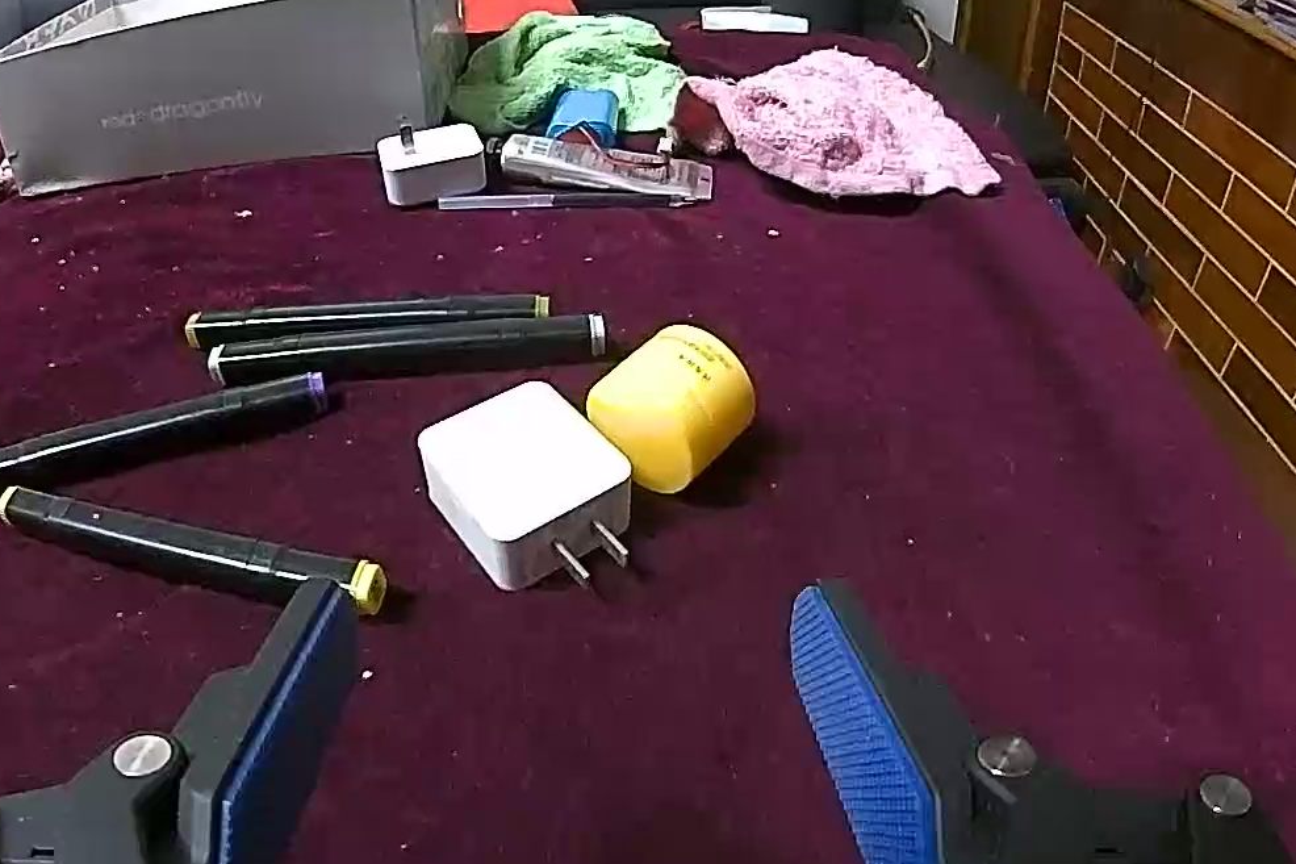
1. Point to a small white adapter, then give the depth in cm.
(x=427, y=157), 36.2 cm
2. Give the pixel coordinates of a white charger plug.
(x=526, y=479)
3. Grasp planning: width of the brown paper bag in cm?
I don't see a brown paper bag.
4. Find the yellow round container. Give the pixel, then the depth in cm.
(x=669, y=403), 21.9 cm
